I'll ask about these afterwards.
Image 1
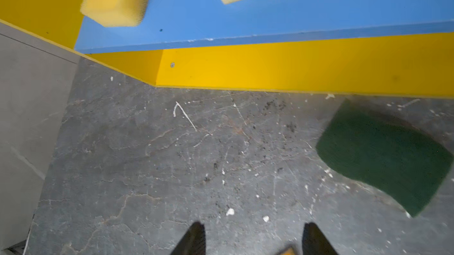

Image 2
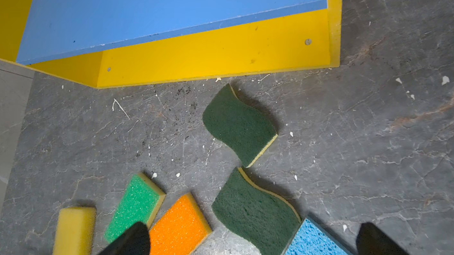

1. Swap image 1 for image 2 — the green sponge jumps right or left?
left
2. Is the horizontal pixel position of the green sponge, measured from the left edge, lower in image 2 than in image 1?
yes
